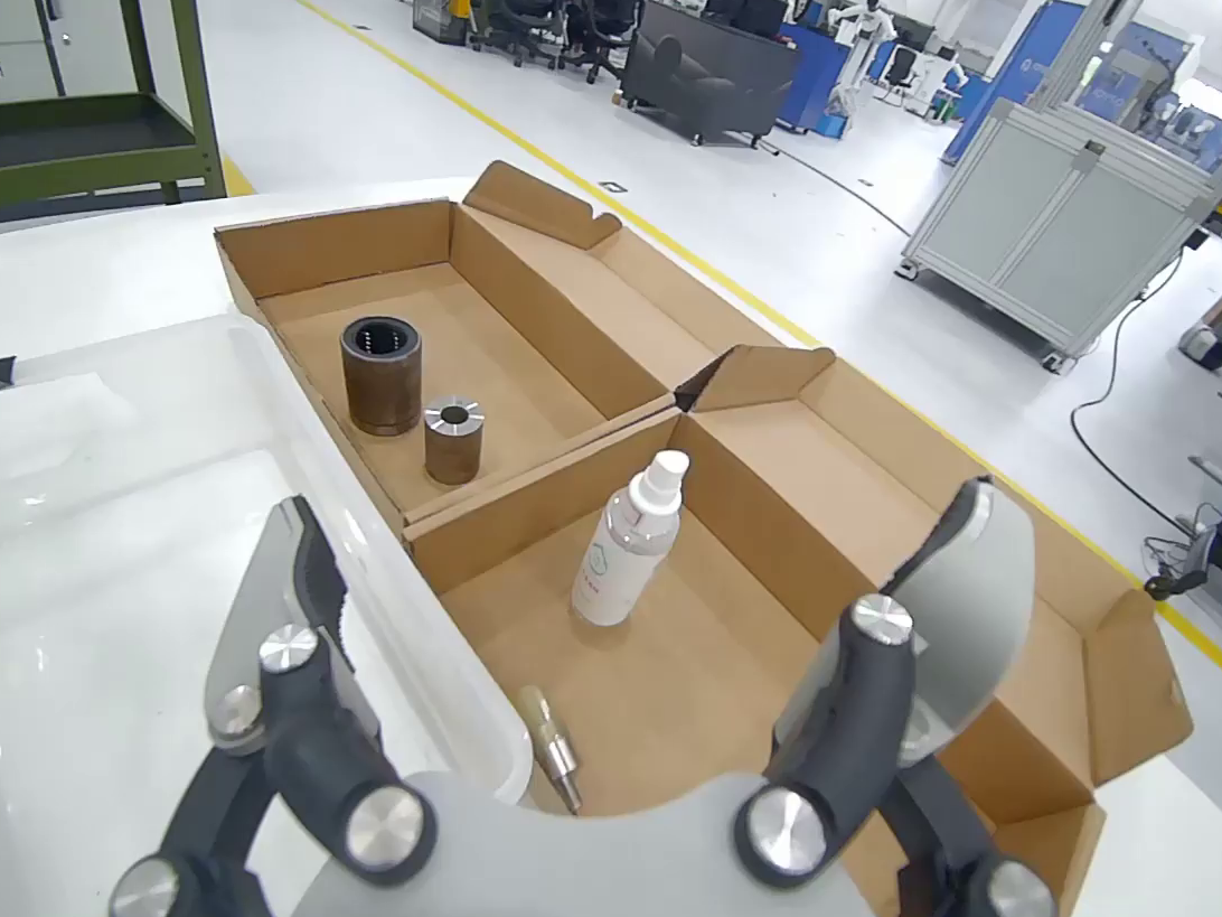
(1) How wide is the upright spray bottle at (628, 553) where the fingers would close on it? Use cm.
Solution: 3.9 centimeters
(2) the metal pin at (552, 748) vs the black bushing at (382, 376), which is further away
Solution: the black bushing
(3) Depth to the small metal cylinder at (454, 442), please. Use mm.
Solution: 347 millimeters
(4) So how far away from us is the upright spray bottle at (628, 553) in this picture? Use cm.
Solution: 27.3 centimeters
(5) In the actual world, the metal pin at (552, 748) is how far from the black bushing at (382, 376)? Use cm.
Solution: 24.9 centimeters
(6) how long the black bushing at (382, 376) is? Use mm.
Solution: 84 millimeters
